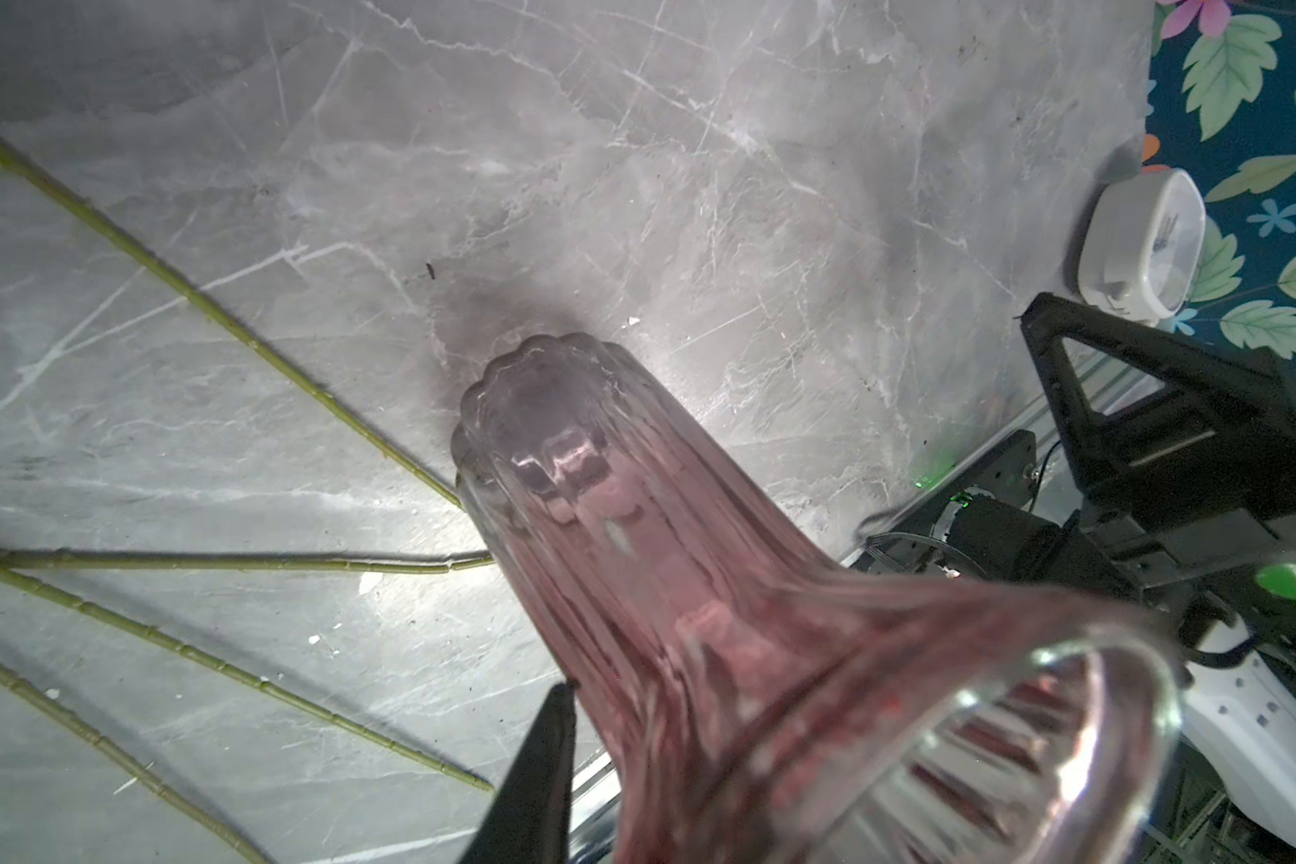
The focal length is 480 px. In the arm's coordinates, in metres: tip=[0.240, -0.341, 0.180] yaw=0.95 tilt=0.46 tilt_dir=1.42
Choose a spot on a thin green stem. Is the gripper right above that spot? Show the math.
Thin green stem: pixel (220, 832)
Going straight down, the gripper lands at: (489, 461)
Error right in the picture ≈ -0.140 m
Error up in the picture ≈ -0.165 m
Picture right, in the arm's axes = (cos(yaw), sin(yaw)) = (cos(0.95), sin(0.95)) = (0.582, 0.813)
Picture up, in the arm's axes = (-sin(yaw), cos(yaw)) = (-0.813, 0.582)
Move = error right × picture right + error up × picture up = -0.140 × (0.582, 0.813) + (-0.165) × (-0.813, 0.582) = (0.053, -0.210) m
Goal = tip + move = (0.240, -0.341) + (0.053, -0.210) = (0.293, -0.551) m
Distance to move = √(0.053² + (-0.210)²) = 0.217 m
Lined up (within 0.02 m)? 0.217 ≥ 0.02, so no
